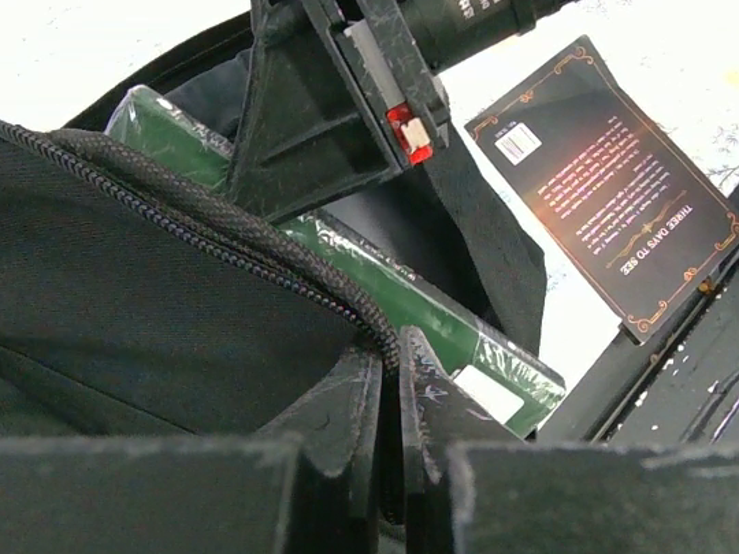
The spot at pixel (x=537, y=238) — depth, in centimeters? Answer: 43 cm
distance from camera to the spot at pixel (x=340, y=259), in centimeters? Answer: 24 cm
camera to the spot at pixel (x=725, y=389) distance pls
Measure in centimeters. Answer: 42 cm
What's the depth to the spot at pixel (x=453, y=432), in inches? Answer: 3 in
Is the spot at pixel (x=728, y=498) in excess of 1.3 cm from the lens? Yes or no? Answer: yes
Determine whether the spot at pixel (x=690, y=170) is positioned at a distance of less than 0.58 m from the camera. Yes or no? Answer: yes
